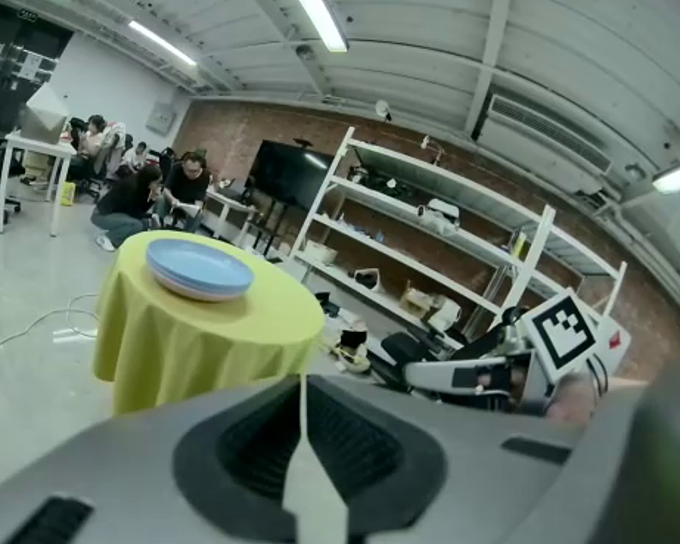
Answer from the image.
Estimate the camera's range to the point at x=270, y=183.
[1] 2.53 metres
[2] 4.48 metres
1
Could you work out the distance between the point at x=142, y=198 and the point at x=270, y=183?
[1] 2.46 metres
[2] 1.48 metres
2
The point at x=142, y=198 closer than the point at x=191, y=291?
[1] Yes
[2] No
2
